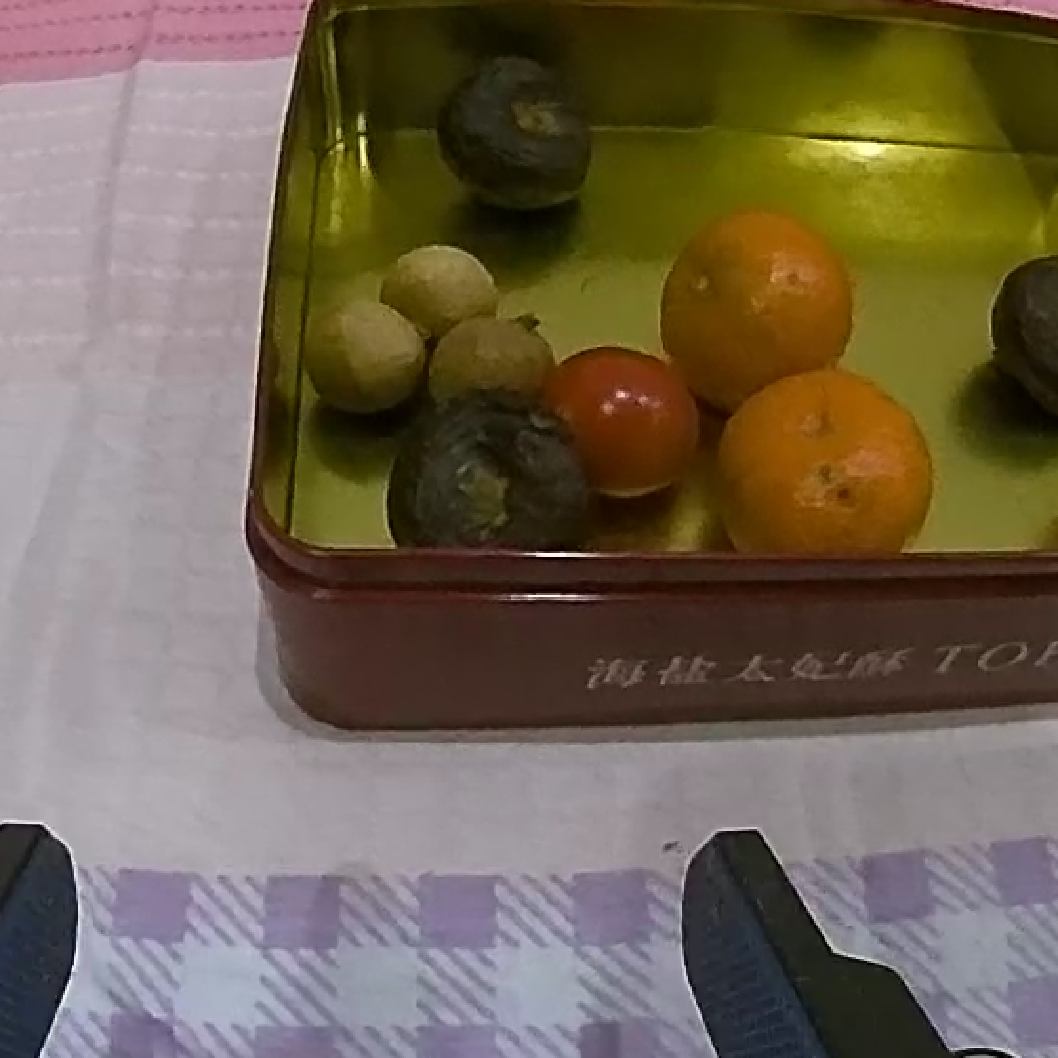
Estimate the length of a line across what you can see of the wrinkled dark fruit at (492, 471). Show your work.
Physical size ~ 3.5 cm
Endpoints: (391, 471), (584, 471)
Size in pixels = 584 - 391 = 193 px
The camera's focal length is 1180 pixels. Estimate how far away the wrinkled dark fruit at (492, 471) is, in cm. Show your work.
Distance = focal length * physical size / size in pixels = 1180 * 3.5 / 193 = 21.4 cm
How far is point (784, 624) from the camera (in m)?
0.18
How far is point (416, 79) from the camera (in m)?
0.29
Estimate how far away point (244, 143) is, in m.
0.31
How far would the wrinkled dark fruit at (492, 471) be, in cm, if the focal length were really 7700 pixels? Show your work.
Distance = focal length * physical size / size in pixels = 7700 * 3.5 / 193 = 139.6 cm
